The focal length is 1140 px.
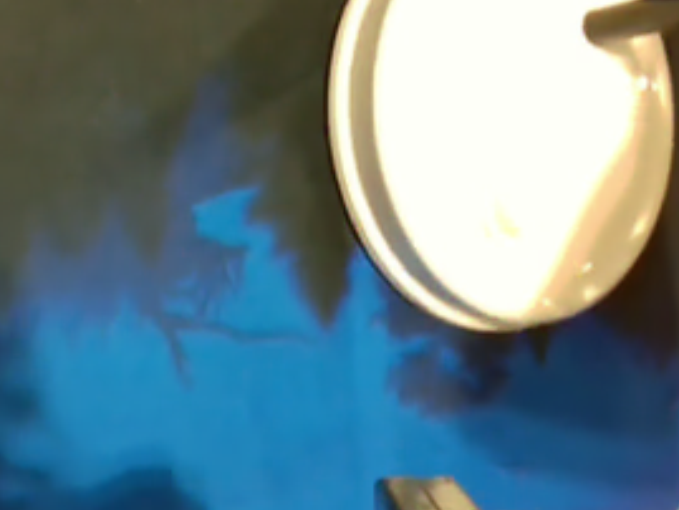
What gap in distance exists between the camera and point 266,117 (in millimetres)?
344

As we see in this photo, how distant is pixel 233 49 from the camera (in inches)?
13.23

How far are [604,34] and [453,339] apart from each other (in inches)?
4.45

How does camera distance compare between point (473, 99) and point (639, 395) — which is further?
point (639, 395)

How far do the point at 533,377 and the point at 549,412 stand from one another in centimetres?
1.5

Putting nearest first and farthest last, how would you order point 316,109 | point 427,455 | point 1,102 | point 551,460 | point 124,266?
point 1,102 → point 124,266 → point 316,109 → point 427,455 → point 551,460

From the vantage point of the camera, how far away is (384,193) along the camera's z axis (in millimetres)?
352

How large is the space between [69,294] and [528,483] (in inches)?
7.62

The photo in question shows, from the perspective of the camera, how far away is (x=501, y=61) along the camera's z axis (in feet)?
1.219

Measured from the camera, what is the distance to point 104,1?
1.014ft

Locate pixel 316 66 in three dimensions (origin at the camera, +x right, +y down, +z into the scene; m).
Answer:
(-0.007, -0.059, 0.356)

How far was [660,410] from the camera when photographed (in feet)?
1.520

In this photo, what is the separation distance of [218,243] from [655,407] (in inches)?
8.36

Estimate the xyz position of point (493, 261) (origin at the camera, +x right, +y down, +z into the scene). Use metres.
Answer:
(0.049, 0.002, 0.370)

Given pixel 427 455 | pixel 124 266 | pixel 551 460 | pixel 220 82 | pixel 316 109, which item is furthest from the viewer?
pixel 551 460

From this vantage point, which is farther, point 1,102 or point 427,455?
point 427,455

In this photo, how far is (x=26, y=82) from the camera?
0.295m

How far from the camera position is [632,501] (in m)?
0.453

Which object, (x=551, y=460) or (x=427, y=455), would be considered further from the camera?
(x=551, y=460)

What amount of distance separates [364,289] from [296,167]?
0.153 feet

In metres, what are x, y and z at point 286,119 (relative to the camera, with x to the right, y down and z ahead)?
(-0.016, -0.041, 0.348)

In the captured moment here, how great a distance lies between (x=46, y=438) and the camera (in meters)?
0.299

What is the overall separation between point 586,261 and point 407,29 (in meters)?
0.103
